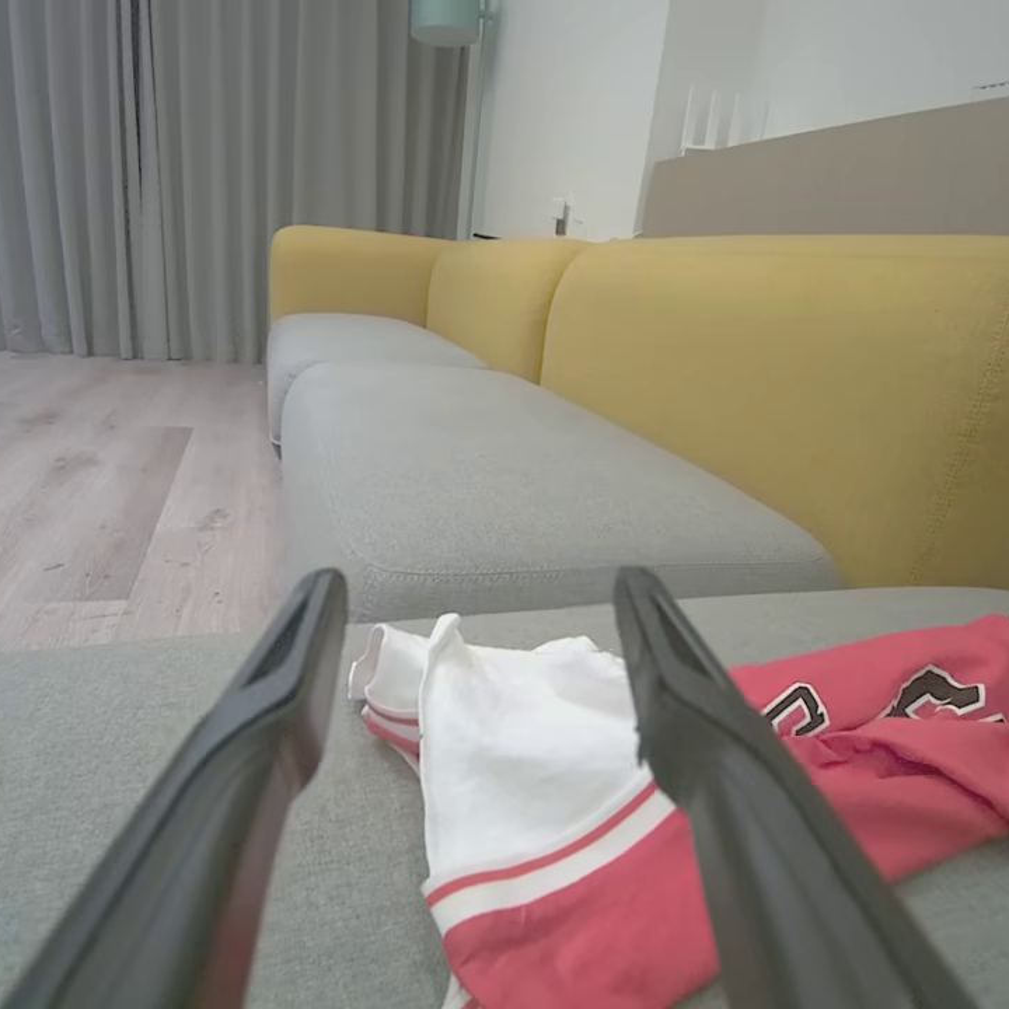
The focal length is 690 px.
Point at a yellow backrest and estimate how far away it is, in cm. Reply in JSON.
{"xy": [907, 380], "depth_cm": 72.4}
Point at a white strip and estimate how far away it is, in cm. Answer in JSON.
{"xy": [496, 894], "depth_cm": 21.0}
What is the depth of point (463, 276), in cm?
223.2
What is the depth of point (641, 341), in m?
1.238
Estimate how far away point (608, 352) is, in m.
1.352
